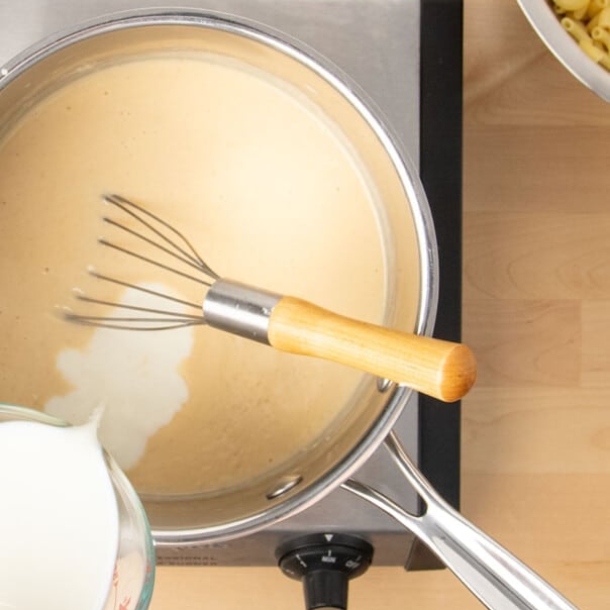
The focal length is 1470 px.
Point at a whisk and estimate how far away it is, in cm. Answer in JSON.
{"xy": [267, 312], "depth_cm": 60.5}
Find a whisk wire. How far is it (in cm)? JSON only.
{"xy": [161, 232], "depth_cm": 70.6}
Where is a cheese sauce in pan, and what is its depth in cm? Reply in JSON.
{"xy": [233, 220], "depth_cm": 70.5}
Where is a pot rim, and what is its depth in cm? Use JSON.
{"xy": [277, 44], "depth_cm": 63.4}
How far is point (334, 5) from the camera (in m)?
0.705
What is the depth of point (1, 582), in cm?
55.2
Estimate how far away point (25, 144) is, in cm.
70.5
